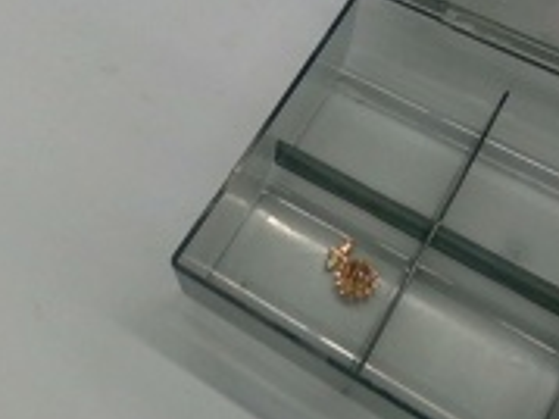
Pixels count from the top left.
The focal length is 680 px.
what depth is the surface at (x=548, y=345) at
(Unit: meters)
0.237 m
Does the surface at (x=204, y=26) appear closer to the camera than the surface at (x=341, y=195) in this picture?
No
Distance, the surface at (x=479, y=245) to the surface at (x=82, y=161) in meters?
0.147 m
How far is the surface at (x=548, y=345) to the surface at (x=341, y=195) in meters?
0.082 m
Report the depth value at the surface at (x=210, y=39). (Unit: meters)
0.281 m
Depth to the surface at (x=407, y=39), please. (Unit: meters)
0.250 m
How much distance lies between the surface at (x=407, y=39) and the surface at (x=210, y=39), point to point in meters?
0.082 m
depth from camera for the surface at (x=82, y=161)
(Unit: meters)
0.257 m
